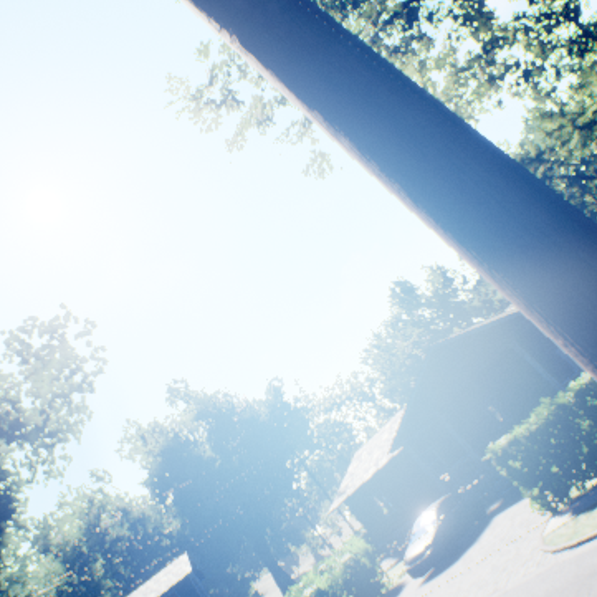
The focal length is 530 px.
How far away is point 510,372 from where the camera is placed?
92.2 feet

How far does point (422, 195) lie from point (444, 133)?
13cm

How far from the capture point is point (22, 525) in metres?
19.6

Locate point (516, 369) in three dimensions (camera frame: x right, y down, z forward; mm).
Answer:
(11078, 3728, 27877)

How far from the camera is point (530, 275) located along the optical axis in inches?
41.2

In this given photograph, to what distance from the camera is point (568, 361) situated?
86.8 ft

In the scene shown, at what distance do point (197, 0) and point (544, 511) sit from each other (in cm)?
1713

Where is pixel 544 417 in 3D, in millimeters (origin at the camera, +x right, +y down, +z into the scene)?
(6376, 3151, 14186)

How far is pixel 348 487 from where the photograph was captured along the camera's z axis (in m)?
35.1

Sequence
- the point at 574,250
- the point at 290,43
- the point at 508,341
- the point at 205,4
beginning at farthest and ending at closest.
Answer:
the point at 508,341, the point at 205,4, the point at 290,43, the point at 574,250

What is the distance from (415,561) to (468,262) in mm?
20683

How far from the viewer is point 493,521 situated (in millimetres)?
19525

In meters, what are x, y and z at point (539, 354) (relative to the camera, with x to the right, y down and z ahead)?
(11.89, 2.88, 27.15)

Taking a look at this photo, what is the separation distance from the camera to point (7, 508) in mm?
19039

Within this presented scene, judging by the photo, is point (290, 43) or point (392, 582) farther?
point (392, 582)

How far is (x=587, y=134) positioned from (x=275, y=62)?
67.3 meters

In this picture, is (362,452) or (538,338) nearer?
(538,338)

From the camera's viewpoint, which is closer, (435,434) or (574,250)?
(574,250)

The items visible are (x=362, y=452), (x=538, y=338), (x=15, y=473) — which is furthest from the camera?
(x=362, y=452)

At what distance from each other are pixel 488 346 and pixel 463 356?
3.94 ft

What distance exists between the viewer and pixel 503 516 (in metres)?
19.0

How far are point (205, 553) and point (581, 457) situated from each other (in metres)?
74.4

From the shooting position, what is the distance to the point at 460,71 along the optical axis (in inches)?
701
